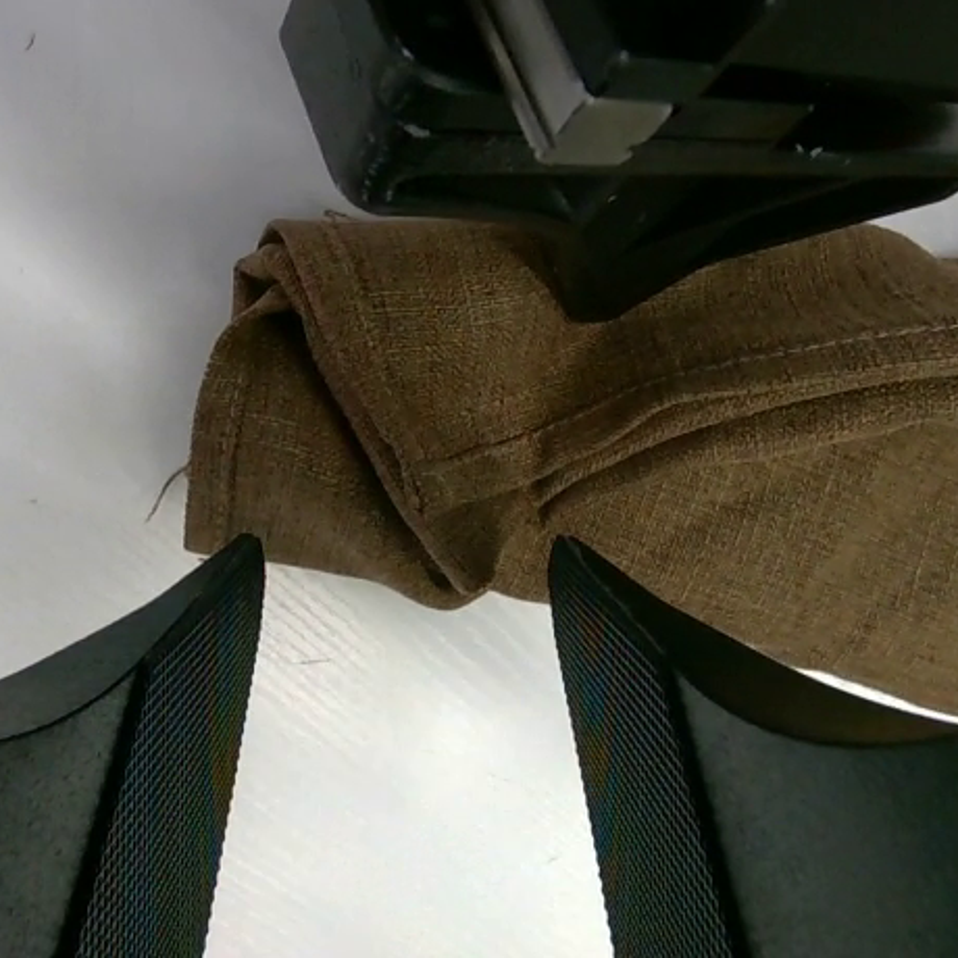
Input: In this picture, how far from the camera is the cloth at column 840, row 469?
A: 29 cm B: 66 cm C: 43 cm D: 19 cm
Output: D
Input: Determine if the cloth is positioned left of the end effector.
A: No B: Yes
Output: A
